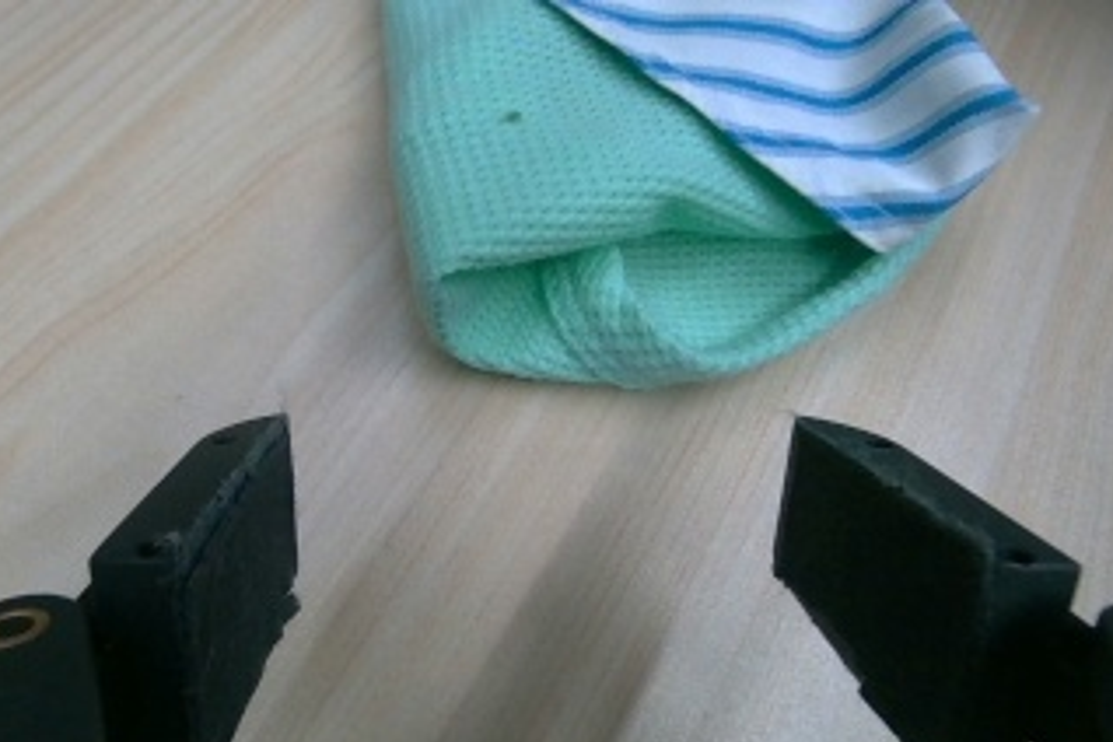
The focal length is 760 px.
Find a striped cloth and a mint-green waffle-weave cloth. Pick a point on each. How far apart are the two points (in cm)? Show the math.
Striped cloth: pixel (862, 96), depth ≈ 14.8 cm
Mint-green waffle-weave cloth: pixel (628, 264), depth ≈ 14.4 cm
Gap in the image plane ≈ 5.8 cm
Depth gap = 14.8 − 14.4 = 0.4 cm
Straight-line distance = √(gap in the image plane² + depth gap²) = √(5.8² + 0.4²) = 5.8 cm
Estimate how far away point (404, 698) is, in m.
0.12
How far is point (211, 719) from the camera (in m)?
0.07
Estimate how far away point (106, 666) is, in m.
0.07
